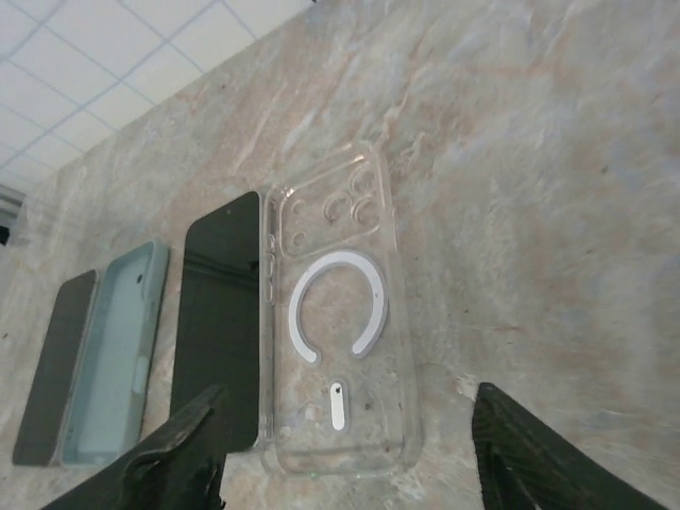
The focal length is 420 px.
For the case at pixel [329, 215] to get to the phone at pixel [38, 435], it must be dragged across the image to the left.
In this shot, the vertical image direction of the case at pixel [329, 215] with respect to the phone is up.
